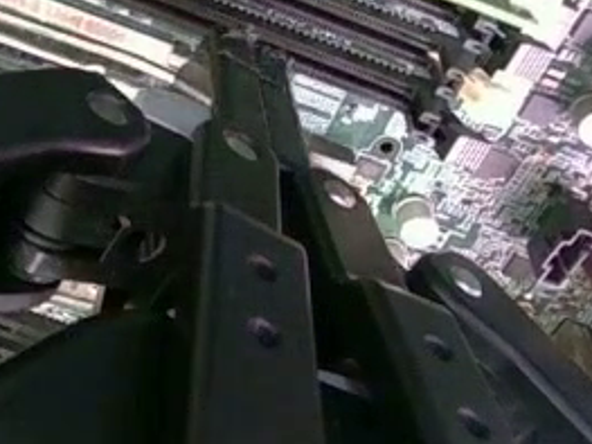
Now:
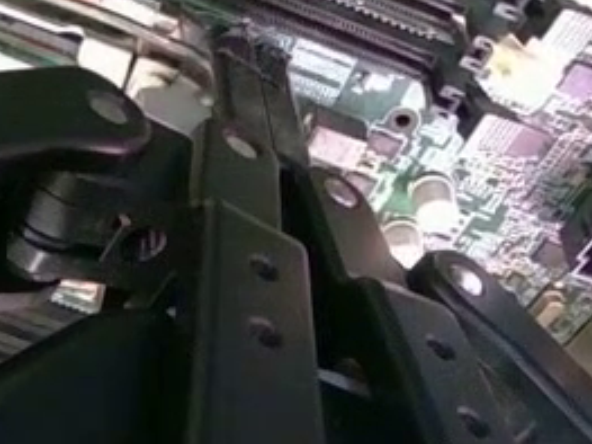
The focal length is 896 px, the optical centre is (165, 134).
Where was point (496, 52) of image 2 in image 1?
[466, 83]
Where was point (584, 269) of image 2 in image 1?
[549, 277]
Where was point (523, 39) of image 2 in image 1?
[489, 71]
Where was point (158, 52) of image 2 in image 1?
[169, 88]
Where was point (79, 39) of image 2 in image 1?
hidden
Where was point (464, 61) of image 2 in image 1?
[439, 91]
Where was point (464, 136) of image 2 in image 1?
[441, 158]
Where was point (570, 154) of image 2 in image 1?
[533, 175]
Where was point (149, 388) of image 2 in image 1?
on the gripper
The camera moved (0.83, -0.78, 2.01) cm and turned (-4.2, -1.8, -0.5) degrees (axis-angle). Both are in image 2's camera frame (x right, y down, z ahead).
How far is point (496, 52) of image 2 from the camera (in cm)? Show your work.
Match in image 1: (466, 83)
Lens distortion: small
Without the rotation = (466, 83) rotated by (4.2, 1.8, 0.5) degrees = (501, 19)
Shift in y = 19 - 52 = -33 px
Pixels from centre = 19 - 134 = -115 px
Depth = (focal length * move down - pixels from centre * move ahead) / shift = (896 * (-0.78) - (-115) * 2.01) / (-33) = (-698.88 - (-231.15)) / (-33) = -467.73 / (-33) = 14.2 cm
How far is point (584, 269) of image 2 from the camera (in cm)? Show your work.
Match in image 1: (549, 277)
Lens distortion: small
Without the rotation = (549, 277) rotated by (4.2, 1.8, 0.5) degrees = (578, 215)
Shift in y = 215 - 269 = -54 px
Pixels from centre = 215 - 134 = 81 px
Depth = (focal length * move down - pixels from centre * move ahead) / shift = (896 * (-0.78) - 81 * 2.01) / (-54) = (-698.88 - 162.81) / (-54) = -861.69 / (-54) = 16.0 cm
